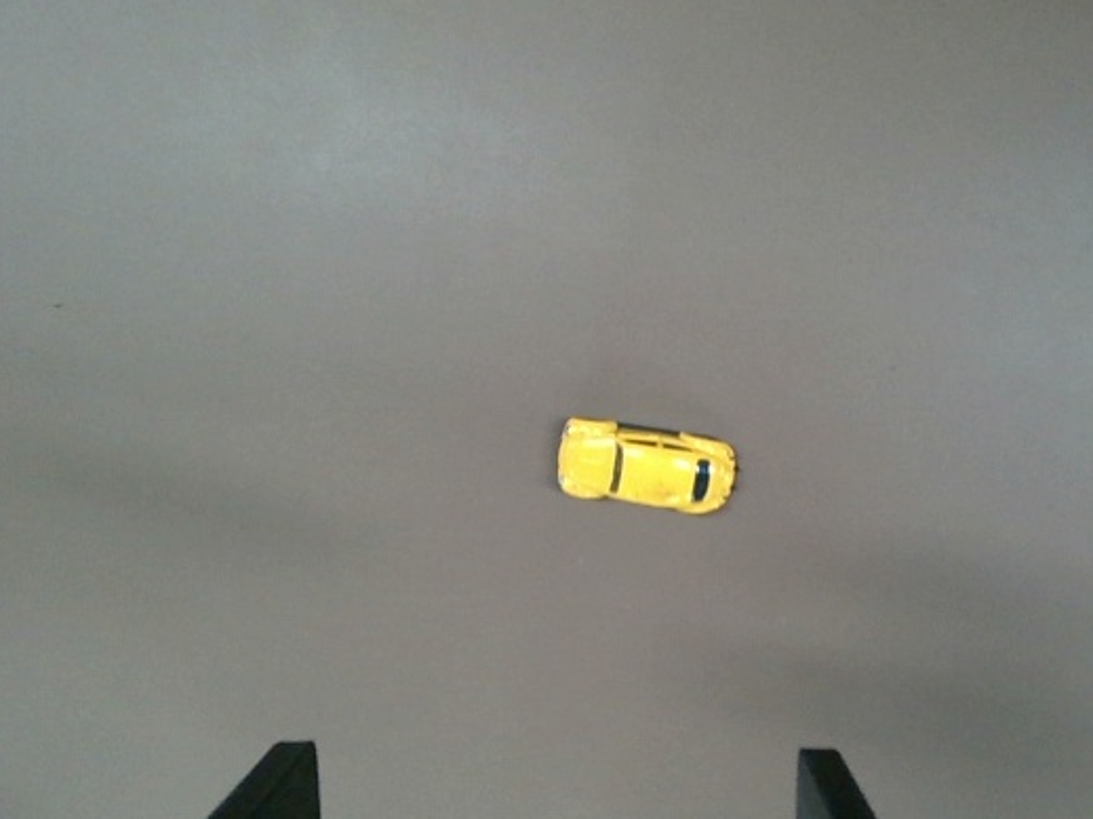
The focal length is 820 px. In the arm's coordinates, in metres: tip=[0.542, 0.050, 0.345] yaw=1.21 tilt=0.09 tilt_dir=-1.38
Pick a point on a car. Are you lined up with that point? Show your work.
Car: pixel (647, 466)
Going straight down, the gripper lands at: (634, 484)
Gap right in the picture ≈ 0.008 m
Gap up in the picture ≈ 0.010 m
Picture right, in the arm's axes = (cos(yaw), sin(yaw)) = (cos(1.21), sin(1.21)) = (0.353, 0.936)
Picture up, in the arm's axes = (-sin(yaw), cos(yaw)) = (-0.936, 0.353)
Move = gap right · picture right + gap up · picture up = 0.008 · (0.353, 0.936) + 0.010 · (-0.936, 0.353) = (-0.007, 0.011) m
Goal = tip + move = (0.542, 0.050) + (-0.007, 0.011) = (0.535, 0.061) m
Length of the move = √((-0.007)² + 0.011²) = 0.013 m
Lined up (within 0.02 m)? 0.013 < 0.02, so yes
